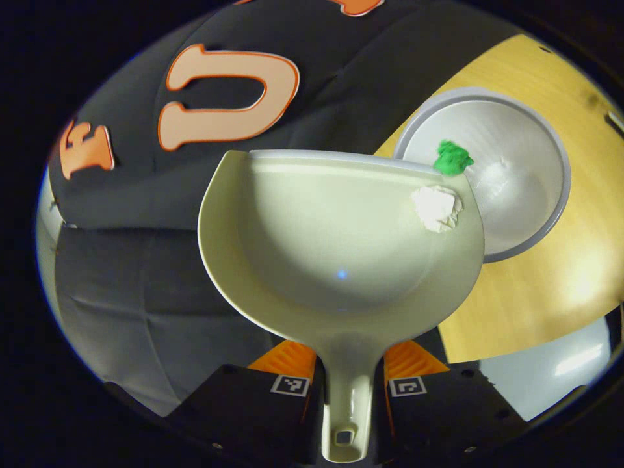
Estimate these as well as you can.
I'm wondering how far the spot at <394, 88> is from the spot at <447, 339>. Answer in mm. Number only.
596

Which is closer to where the photo was taken from, the spot at <171, 201> or the spot at <186, 221>?
spot at <171, 201>

What's the depth of the spot at <279, 134> in this frame? Answer in mm. Number only.
323

How far does the camera sit from the spot at <394, 88>? Answer in mm. Number only.
267

Please report the distance between the lens and the spot at <447, 339>. Answer in mm. Number only.
328

In this picture, how far from the camera is the spot at <267, 144>? Answer in mm. Number only.
337

